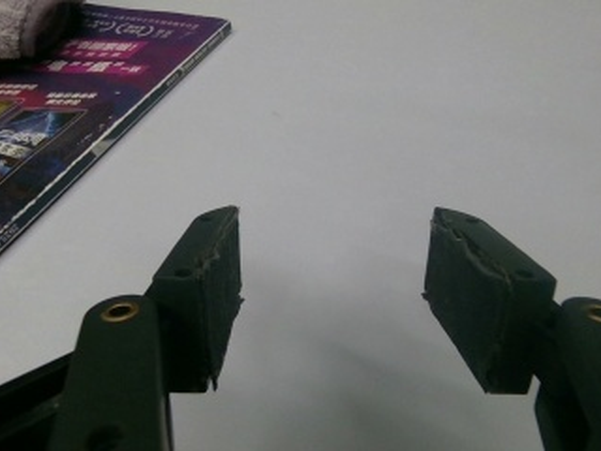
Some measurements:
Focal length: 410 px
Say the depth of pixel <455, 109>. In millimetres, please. 209 mm or so.
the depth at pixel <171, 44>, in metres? About 0.264 m.
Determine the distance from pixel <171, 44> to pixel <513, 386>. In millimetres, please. approx 269 mm
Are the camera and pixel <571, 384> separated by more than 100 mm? No
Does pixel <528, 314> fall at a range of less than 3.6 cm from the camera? No
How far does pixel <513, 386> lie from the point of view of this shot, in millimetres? It's about 75 mm away.
